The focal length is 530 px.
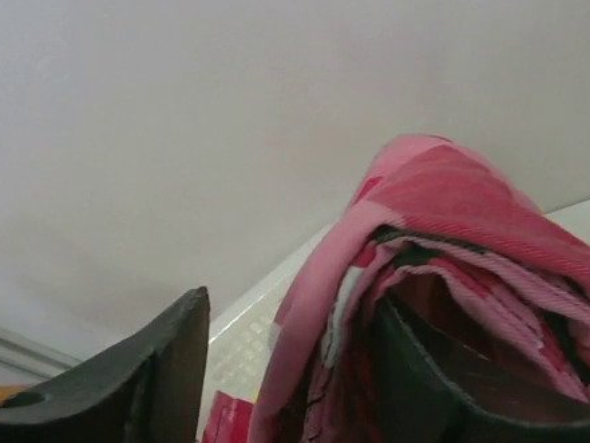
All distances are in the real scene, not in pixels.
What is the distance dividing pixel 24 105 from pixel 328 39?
0.642 ft

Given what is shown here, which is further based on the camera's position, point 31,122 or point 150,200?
point 150,200

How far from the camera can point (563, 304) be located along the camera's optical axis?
0.441 ft

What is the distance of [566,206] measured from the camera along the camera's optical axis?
1.347ft

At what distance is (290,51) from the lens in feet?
0.994

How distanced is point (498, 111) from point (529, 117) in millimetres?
22

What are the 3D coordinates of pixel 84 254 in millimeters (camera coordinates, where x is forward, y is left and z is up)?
(469, 189, -30)

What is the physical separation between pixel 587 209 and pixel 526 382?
0.365m

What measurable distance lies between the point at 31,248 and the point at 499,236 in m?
0.435

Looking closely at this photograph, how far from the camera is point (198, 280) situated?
1.647 feet

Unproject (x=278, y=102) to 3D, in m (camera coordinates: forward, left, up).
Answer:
(0.332, 0.010, 0.075)

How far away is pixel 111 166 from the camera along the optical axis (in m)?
0.378

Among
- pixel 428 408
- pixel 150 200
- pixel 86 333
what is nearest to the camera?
pixel 428 408

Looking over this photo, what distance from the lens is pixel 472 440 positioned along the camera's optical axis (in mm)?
65

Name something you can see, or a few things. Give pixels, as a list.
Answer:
- pink cloth (460, 220)

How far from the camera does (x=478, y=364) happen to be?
0.299 ft

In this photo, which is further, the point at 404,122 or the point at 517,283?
the point at 404,122

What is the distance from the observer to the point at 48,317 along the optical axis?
0.568 meters
